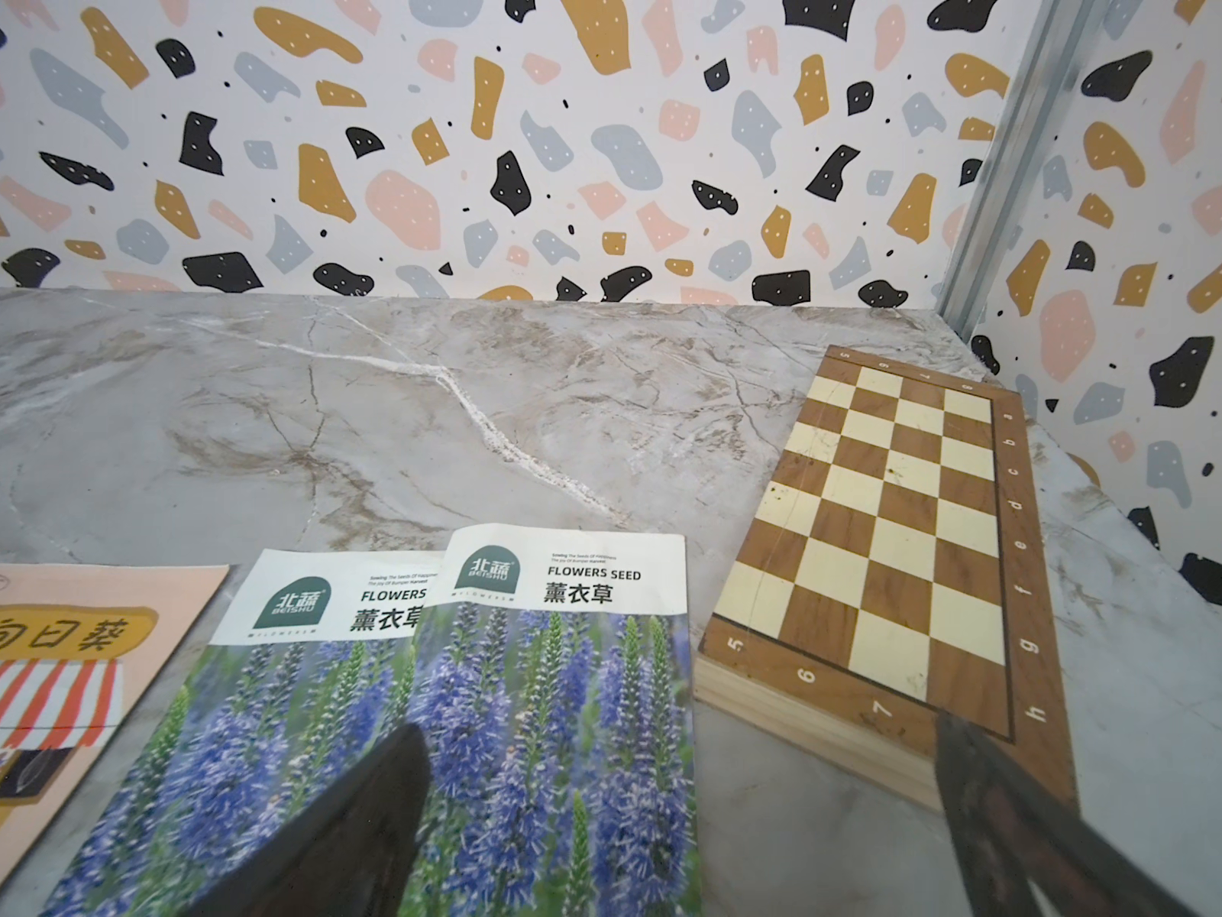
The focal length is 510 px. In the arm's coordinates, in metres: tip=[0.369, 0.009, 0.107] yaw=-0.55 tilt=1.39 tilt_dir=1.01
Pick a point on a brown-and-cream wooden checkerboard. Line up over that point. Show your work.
Brown-and-cream wooden checkerboard: at (890, 533)
Spot straight below the gripper: (666, 911)
Gap right in the image ≈ 0.094 m
Gap up in the image ≈ 0.117 m
Image right, in the arm's axes = (cos(yaw), sin(yaw)) = (cos(-0.55), sin(-0.55)) = (0.853, -0.523)
Image up, in the arm's axes = (-sin(yaw), cos(yaw)) = (0.523, 0.853)
Move = gap right × image right + gap up × image up = 0.094 × (0.853, -0.523) + 0.117 × (0.523, 0.853) = (0.141, 0.051) m
Target = tip + move = (0.369, 0.009) + (0.141, 0.051) = (0.510, 0.060) m
Distance to move = √(0.141² + 0.051²) = 0.150 m
Lined up already (within 0.02 m)? 0.150 ≥ 0.02, so no
